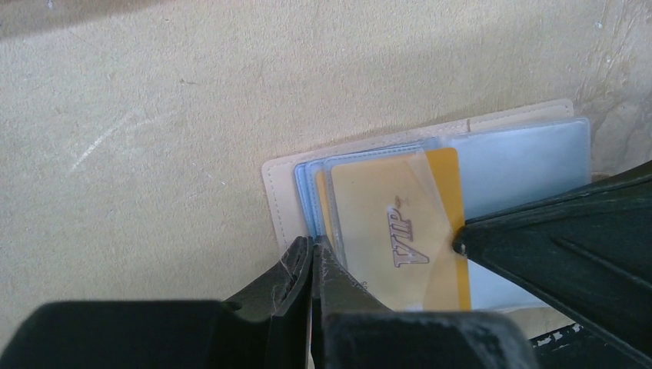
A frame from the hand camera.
Q: What's the distance to pixel (61, 155) from the camera position? (in cm)
A: 13.1
Q: Please tell me the depth of pixel (253, 134) as seen from the camera. (in cm)
A: 14.5
Q: Work out how far pixel (21, 35) is from the camera's viewpoint. (in cm)
A: 12.1
Q: Could you check if pixel (487, 58) is closer to the camera than 7cm?
A: no
Q: Distance from pixel (253, 134) to pixel (367, 29)? (in cm)
A: 7.0
